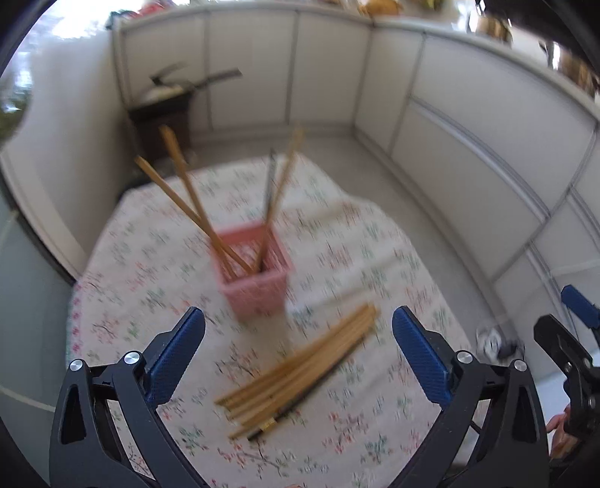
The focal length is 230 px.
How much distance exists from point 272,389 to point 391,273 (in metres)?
0.251

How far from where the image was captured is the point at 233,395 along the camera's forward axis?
22.2 cm

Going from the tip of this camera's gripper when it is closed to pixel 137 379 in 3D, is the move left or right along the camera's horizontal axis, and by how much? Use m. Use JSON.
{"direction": "left", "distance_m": 0.053}

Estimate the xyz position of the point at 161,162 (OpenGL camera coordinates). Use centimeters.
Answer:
(-47.7, 28.6, -65.7)

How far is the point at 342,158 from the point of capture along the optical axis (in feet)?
3.620

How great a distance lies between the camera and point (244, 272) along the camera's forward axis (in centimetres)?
27.9

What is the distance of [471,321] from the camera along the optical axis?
1.911 feet

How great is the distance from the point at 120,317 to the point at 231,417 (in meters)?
0.215

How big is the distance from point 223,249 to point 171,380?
185 mm

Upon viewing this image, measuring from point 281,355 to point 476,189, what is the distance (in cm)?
76.3

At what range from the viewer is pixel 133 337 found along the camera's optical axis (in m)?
0.242

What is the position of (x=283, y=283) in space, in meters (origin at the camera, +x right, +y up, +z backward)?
(-0.017, -0.040, -0.240)

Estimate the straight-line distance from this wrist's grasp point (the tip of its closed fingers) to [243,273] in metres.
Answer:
0.161

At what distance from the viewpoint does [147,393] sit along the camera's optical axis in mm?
50

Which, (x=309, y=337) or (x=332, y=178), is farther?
(x=332, y=178)

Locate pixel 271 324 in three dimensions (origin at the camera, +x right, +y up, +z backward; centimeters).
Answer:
(-3.7, -10.4, -28.8)

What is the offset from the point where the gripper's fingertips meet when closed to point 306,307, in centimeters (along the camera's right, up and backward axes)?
(0.9, -4.9, -17.7)

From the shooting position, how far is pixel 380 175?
1.039 metres

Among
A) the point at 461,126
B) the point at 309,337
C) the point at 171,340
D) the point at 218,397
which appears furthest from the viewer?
the point at 461,126

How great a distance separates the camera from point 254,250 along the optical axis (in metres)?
0.279

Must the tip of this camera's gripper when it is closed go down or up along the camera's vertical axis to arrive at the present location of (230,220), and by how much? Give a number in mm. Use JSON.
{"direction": "up", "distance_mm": 77}

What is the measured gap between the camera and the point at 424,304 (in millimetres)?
323

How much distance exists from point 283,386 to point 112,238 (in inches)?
15.53

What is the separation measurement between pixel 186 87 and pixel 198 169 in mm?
390

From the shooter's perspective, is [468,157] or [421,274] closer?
[421,274]

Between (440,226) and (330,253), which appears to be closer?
(330,253)

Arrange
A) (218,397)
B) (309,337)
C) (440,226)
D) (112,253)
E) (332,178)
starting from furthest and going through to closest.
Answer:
1. (332,178)
2. (440,226)
3. (112,253)
4. (309,337)
5. (218,397)
